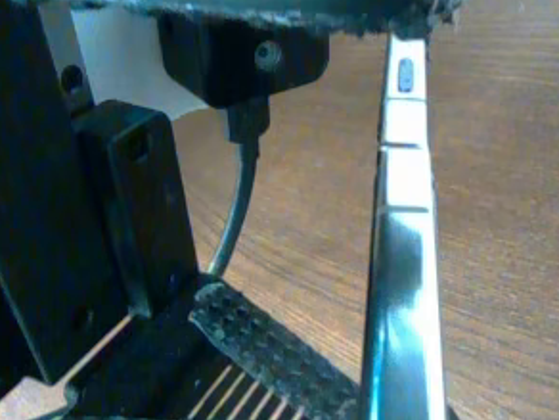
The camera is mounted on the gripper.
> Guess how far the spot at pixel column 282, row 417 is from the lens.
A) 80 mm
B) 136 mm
B) 136 mm
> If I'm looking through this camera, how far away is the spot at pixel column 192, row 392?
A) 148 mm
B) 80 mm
A) 148 mm
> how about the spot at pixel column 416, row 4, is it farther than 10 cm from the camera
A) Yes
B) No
B) No
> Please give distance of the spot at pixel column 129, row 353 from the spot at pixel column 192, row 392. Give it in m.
0.018 m
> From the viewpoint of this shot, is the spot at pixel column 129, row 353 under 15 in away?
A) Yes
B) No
A) Yes
